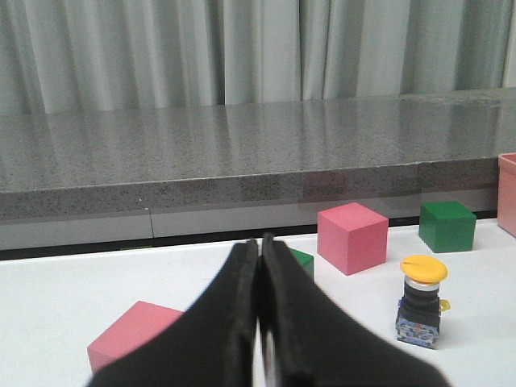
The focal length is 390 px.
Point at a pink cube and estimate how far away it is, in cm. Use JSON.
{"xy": [351, 231], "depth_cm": 45.0}
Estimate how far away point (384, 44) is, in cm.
112.5
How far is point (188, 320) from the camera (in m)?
0.07
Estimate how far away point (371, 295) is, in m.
0.43
